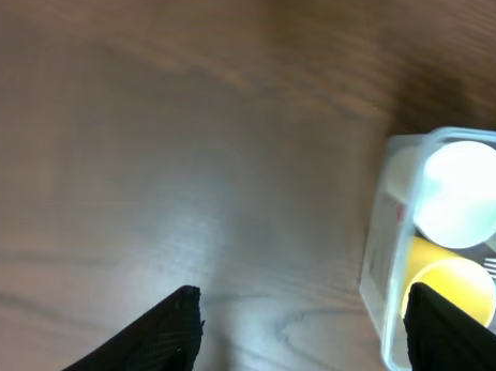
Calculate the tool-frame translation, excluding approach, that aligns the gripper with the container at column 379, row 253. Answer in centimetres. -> Right: 7.1 centimetres and down: 11.3 centimetres.
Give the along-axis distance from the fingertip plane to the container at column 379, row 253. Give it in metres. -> Roughly 0.165 metres.
